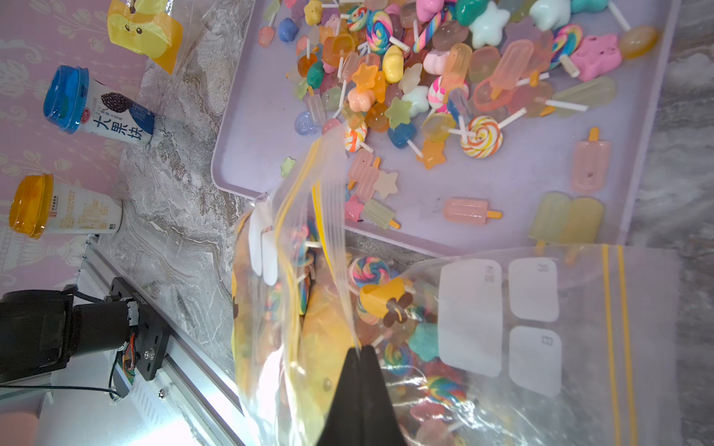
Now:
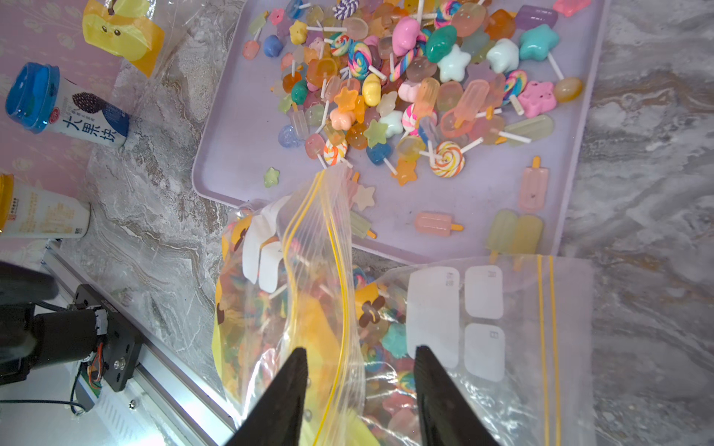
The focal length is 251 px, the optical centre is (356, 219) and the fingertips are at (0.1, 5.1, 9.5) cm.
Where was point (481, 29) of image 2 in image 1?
out of view
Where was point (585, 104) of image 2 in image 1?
[663, 58]
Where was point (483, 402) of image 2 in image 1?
[533, 419]
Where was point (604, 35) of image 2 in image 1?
out of view
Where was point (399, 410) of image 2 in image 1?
[429, 420]
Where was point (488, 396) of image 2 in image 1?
[539, 412]
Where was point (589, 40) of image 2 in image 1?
out of view
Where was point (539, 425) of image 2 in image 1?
out of view
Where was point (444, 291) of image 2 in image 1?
[483, 287]
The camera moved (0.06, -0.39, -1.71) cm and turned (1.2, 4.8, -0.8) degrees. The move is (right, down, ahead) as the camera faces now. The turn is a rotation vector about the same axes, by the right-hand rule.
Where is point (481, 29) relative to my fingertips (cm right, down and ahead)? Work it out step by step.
Match in image 1: out of view, so can't triangulate
Estimated depth ≈ 18.2 cm
Right of the camera ≈ 9.1 cm
Down from the camera ≈ -12.8 cm
Offset = (right, down, depth) − fingertips = (9.1, -12.8, 18.2) − (0.1, 5.1, 9.5) = (9.0, -17.9, 8.7) cm
If I closed now, would that point be between the fingertips? no
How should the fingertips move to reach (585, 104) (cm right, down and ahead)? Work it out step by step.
Match in image 1: (663, 58)
Lens distortion: small
Without the rotation = (663, 58) rotated by (-1.2, -4.8, 0.8) degrees = (614, 83)
Parallax in x = 614 − 585 = 29 px
Pixels from centre = 614 − 356 = 258 px
Depth = (focal length × move right − pixels from centre × move ahead) ÷ parallax = (251 × 0.06 − 258 × (-1.71)) ÷ 29 = (15.06 − (-441.18)) ÷ 29 = 456.24 ÷ 29 = 15.7 cm
Right of the camera ≈ 14.4 cm
Down from the camera ≈ -6.7 cm
Offset = (right, down, depth) − fingertips = (14.4, -6.7, 15.7) − (0.1, 5.1, 9.5) = (14.3, -11.8, 6.2) cm
If I closed now, would that point be between the fingertips? no
